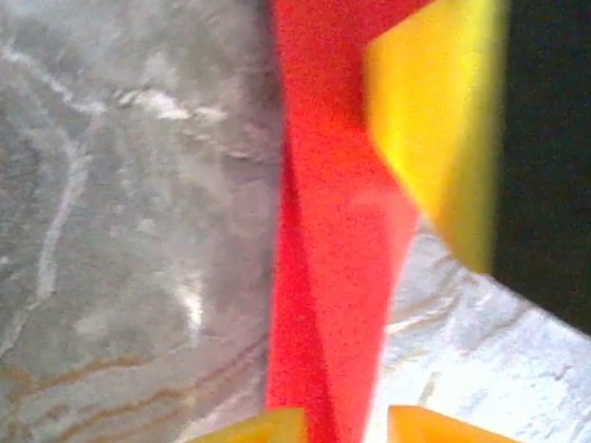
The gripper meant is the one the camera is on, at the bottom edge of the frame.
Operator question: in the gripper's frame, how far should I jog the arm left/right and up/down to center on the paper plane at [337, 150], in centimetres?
0.2 cm left; 3.5 cm up
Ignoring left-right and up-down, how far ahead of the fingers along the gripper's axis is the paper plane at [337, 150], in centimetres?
3.4 cm
